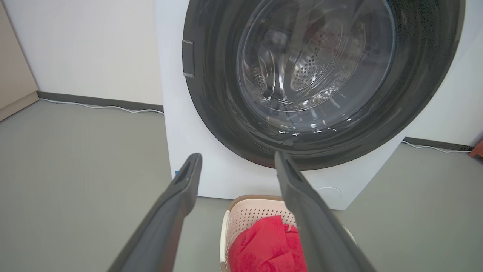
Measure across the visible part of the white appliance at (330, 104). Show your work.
Actual size ~ 59.7 cm
Opposite edges: (164, 104), (425, 104)
Apparent size = 425 - 164 = 261 px
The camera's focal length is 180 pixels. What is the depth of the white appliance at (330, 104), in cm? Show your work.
Depth = focal length * actual size / apparent size = 180 * 59.7 / 261 = 41.2 cm
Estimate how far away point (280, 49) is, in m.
0.410
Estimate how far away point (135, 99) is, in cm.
122.1
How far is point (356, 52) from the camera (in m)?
0.398
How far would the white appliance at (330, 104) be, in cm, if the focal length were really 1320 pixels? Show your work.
Depth = focal length * actual size / apparent size = 1320 * 59.7 / 261 = 301.9 cm
